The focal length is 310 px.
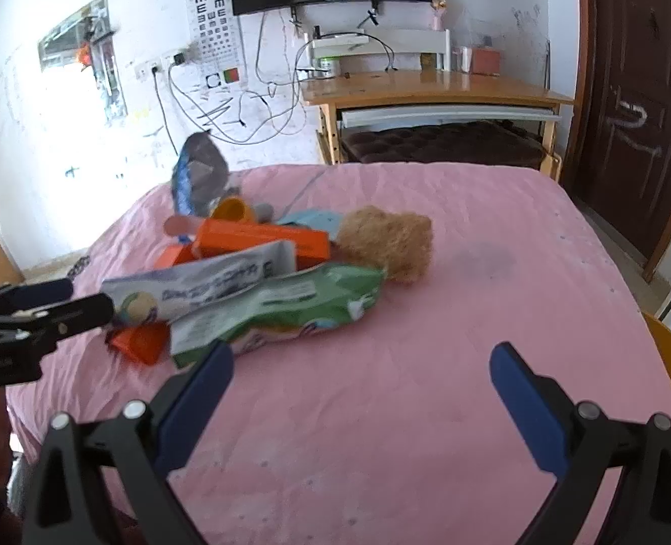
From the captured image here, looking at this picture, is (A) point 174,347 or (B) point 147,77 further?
(B) point 147,77

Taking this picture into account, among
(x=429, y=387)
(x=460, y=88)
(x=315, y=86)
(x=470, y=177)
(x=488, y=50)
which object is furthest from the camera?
(x=488, y=50)

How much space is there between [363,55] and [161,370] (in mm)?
1619

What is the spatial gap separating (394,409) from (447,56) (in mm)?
1763

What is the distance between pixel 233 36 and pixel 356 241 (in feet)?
5.16

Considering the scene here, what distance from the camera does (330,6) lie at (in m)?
1.10

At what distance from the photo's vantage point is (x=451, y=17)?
1151 mm

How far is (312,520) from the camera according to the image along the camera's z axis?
0.10 metres

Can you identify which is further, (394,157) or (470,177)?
(394,157)

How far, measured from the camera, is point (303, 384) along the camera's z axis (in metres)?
0.16

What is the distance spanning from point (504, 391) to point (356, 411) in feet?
0.26

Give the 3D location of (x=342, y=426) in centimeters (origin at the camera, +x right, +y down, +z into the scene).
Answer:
(0.2, 7.7, 14.1)

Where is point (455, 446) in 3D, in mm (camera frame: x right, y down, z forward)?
(56, 84, 124)

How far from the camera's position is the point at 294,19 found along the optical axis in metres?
1.12

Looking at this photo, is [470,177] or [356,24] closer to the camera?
[470,177]

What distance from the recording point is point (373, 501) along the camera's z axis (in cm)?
11.0

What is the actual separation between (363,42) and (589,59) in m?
1.34

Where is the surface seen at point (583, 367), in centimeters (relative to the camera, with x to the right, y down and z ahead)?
(14.8, 6.0, 13.6)

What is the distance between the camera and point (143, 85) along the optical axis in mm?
1200

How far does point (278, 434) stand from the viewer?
14.1cm

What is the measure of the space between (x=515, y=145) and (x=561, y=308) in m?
1.29

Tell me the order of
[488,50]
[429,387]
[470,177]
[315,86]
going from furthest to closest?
[488,50] > [315,86] > [470,177] > [429,387]

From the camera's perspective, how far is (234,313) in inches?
6.94
